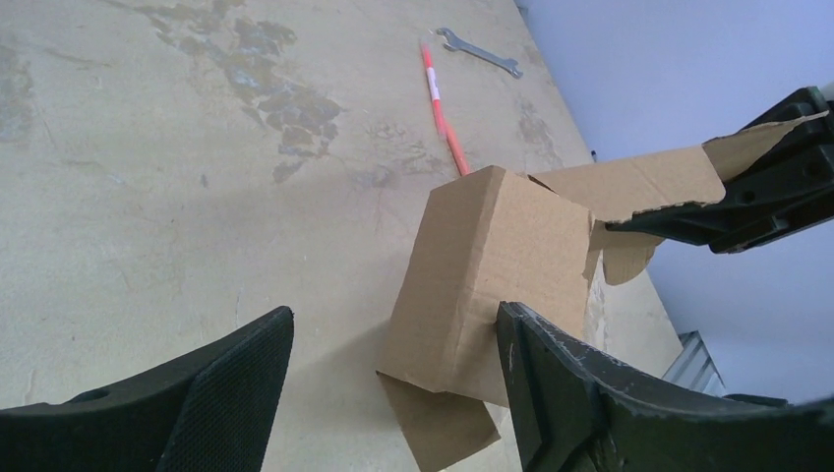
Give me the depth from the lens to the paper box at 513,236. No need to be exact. About 163 mm
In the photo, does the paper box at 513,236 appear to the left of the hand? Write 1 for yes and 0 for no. 0
